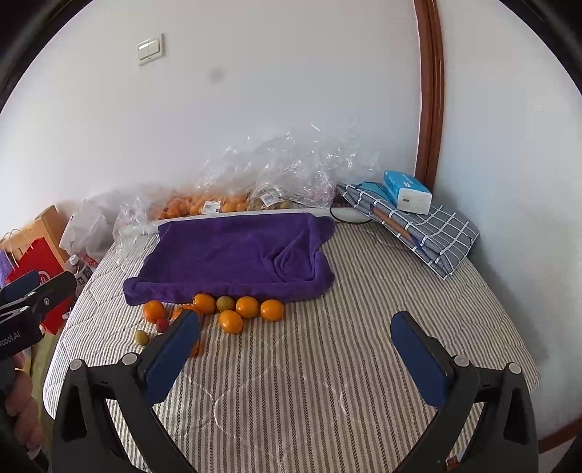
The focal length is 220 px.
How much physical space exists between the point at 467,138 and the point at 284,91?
0.502 meters

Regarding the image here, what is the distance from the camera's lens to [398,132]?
0.566 meters

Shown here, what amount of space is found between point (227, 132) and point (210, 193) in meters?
0.177

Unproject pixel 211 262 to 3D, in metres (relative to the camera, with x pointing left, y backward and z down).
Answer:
(0.161, -0.409, 0.028)

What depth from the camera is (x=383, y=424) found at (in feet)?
0.596

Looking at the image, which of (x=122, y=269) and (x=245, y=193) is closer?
(x=122, y=269)

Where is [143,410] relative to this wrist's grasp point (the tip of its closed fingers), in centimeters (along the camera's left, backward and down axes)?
(4.7, 8.7, 1.3)

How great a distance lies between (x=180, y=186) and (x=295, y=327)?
550mm

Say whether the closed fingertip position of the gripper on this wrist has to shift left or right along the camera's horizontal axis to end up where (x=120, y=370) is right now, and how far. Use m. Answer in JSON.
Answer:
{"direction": "left", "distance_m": 0.066}

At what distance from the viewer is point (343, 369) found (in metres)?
0.246

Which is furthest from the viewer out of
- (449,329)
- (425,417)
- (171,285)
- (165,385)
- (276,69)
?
(276,69)

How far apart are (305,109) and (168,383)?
62.4 cm

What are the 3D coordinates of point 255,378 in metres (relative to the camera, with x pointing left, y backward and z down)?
(0.049, -0.239, 0.162)

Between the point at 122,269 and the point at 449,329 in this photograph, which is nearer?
the point at 449,329

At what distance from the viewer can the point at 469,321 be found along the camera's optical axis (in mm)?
271

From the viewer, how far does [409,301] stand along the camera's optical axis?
32.3 centimetres

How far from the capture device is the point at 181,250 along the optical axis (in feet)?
1.434

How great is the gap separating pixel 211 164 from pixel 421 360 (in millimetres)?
616

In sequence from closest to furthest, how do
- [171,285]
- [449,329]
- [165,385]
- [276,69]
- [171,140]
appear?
1. [165,385]
2. [449,329]
3. [171,285]
4. [276,69]
5. [171,140]

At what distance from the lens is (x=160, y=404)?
0.644ft

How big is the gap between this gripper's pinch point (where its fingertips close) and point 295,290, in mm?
196

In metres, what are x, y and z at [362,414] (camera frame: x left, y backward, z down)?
(-0.078, -0.196, 0.191)

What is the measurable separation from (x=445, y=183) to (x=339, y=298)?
517 mm

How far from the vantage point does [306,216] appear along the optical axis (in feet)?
1.539

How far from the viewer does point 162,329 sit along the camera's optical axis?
0.918 feet

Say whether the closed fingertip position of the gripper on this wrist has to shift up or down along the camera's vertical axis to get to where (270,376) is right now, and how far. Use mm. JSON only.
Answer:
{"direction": "down", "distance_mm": 122}

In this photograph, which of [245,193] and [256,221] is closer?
[256,221]
